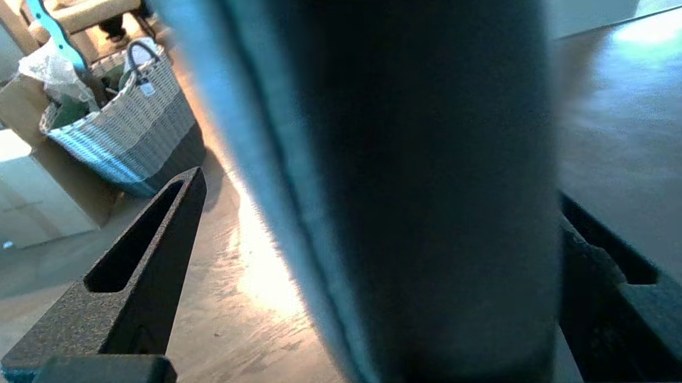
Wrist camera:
The distance from the camera to the spot at (144, 134) is 108.9cm.
Looking through the camera, the spot at (185, 316) is about 89.3cm away.
In camera coordinates, the spot at (236, 234) has a depth of 106.9cm.
distance from the spot at (240, 223) to the spot at (25, 83) is roughly 70.1cm
Looking through the camera, the spot at (25, 83) is about 99.5cm away.
